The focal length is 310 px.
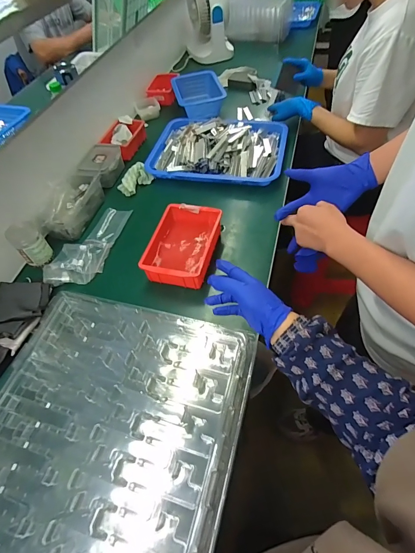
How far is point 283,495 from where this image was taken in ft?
3.610

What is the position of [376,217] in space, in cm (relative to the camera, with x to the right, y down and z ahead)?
(26.8, -9.4, 49.0)

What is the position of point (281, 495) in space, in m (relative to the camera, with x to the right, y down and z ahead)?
(0.263, 0.780, 1.102)

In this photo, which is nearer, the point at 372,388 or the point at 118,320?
the point at 372,388

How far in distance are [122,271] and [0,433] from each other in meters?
0.360

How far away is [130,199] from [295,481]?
1105 millimetres

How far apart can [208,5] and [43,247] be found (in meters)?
1.167

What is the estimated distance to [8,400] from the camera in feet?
1.652

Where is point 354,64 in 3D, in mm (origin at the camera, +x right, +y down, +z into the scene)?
(371, -533, 780)

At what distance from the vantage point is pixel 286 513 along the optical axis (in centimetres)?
108.2

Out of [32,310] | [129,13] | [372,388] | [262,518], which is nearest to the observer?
[372,388]

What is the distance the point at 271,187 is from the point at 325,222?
0.351 meters

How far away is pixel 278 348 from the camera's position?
407 mm

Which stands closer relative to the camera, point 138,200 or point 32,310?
point 32,310

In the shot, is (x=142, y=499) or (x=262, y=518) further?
(x=262, y=518)

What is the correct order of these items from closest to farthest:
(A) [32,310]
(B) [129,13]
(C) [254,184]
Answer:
1. (A) [32,310]
2. (C) [254,184]
3. (B) [129,13]

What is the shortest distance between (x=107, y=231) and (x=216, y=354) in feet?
1.489

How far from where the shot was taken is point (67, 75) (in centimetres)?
94.1

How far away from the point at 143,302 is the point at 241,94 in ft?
3.001

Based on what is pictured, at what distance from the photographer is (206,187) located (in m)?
0.890

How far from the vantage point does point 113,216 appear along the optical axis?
0.816 meters

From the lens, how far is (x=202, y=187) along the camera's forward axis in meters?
0.891

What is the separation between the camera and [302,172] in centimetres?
60.1
